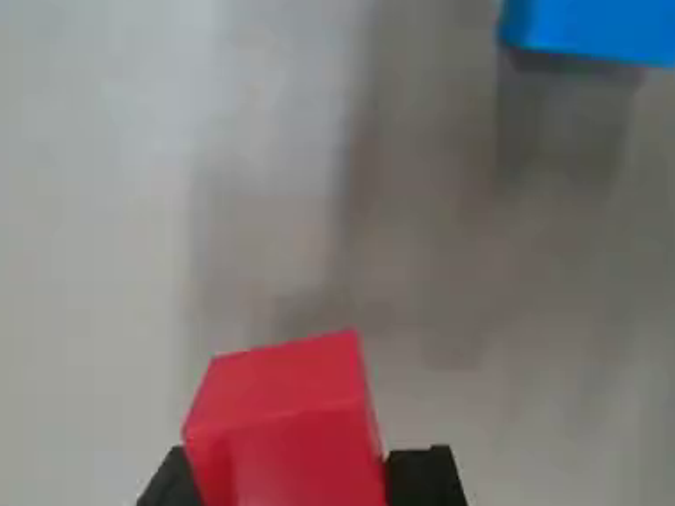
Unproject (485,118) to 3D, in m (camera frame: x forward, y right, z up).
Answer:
(0.191, 0.041, 0.038)

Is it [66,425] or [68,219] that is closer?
[68,219]

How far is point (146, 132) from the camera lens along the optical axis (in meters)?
0.196

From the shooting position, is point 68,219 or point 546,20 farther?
point 68,219

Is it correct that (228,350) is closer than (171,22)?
No

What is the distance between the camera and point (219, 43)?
0.615 feet

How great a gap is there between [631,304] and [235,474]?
14.1cm

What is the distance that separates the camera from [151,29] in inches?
7.36

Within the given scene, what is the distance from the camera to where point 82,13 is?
18.6cm

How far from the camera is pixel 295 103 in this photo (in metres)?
0.192

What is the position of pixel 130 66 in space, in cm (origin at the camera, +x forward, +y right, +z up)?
(19.1, -5.7, 5.1)

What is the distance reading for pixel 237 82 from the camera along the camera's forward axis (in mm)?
191

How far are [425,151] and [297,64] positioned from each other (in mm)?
43

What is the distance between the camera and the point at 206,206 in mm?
203

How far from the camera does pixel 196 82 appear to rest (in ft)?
0.627

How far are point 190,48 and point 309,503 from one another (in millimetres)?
125

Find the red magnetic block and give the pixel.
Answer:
[292,444]

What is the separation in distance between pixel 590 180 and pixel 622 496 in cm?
11.3
